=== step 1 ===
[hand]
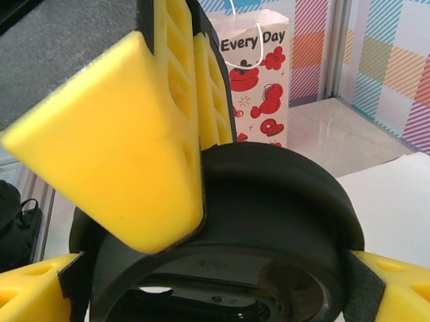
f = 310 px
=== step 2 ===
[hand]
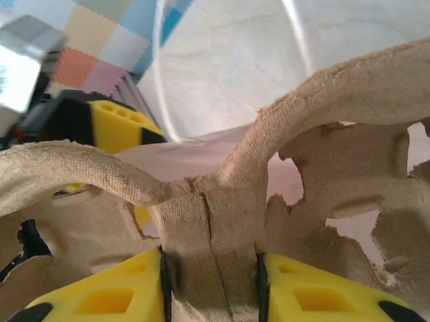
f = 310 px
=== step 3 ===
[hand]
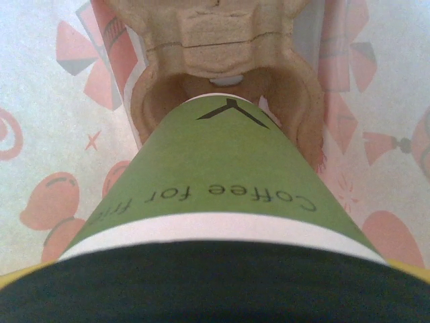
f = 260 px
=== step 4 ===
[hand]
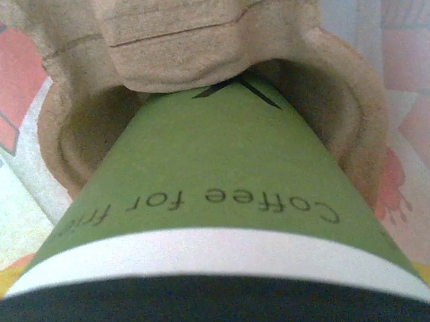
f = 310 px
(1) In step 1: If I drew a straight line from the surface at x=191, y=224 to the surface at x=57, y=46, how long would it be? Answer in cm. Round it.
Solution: approximately 4 cm
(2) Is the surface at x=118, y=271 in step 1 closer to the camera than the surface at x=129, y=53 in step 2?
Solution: yes
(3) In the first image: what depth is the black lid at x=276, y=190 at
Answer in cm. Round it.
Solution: approximately 8 cm
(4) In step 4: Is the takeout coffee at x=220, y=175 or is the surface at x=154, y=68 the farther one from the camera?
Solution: the surface at x=154, y=68
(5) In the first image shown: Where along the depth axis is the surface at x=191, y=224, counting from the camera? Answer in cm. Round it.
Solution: approximately 6 cm
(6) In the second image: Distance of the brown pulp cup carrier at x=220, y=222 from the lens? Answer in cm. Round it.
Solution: approximately 8 cm
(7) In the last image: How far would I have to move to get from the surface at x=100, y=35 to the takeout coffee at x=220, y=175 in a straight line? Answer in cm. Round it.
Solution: approximately 6 cm
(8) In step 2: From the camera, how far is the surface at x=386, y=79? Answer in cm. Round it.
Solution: approximately 7 cm
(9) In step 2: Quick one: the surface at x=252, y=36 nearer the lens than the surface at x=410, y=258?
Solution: no
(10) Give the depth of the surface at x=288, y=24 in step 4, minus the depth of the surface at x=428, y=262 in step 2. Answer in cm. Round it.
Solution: -2 cm
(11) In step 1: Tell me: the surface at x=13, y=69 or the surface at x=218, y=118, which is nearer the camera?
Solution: the surface at x=13, y=69
